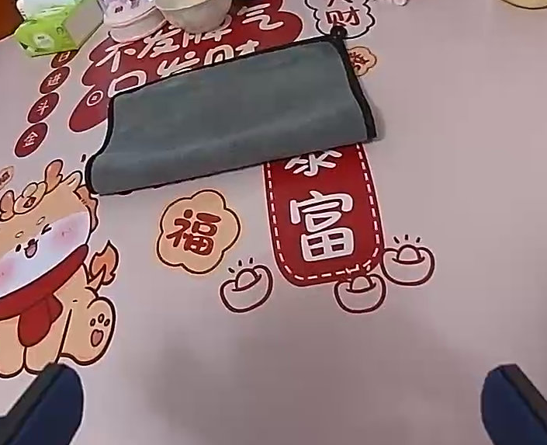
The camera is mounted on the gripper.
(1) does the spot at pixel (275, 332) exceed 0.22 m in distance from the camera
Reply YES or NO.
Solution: YES
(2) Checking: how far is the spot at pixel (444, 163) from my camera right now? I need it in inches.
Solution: That's 16 in.
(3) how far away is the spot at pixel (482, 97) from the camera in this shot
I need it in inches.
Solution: Roughly 18 in.
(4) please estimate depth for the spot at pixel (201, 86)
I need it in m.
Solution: It's 0.54 m away.
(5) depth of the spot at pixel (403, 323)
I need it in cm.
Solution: Estimated at 34 cm.
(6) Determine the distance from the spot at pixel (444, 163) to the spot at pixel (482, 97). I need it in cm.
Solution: Approximately 10 cm.
